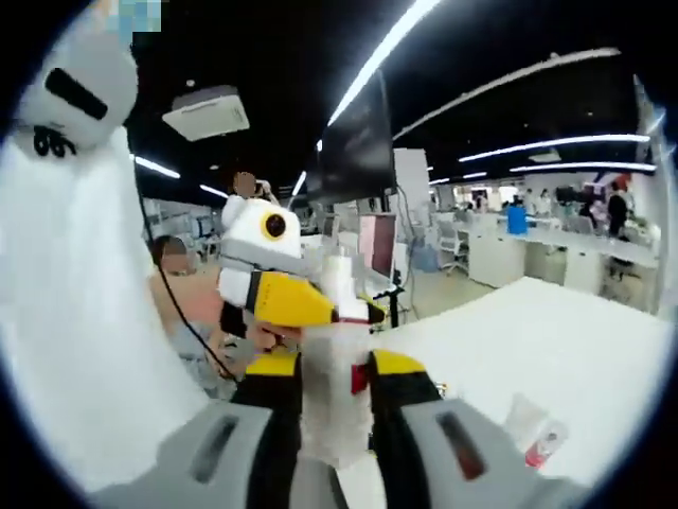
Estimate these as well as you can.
So how far away from us is point (168, 218) in this picture (m)?
4.85 m
Could you estimate how far point (226, 135) is from the camera (m)?
2.97 m
Is point (287, 248) nearer to the point the photo was taken from than point (382, 180)? Write 1 for yes and 0 for no.
1
Please identify which of point (504, 191) and point (373, 195) is nearest the camera.
Point (373, 195)
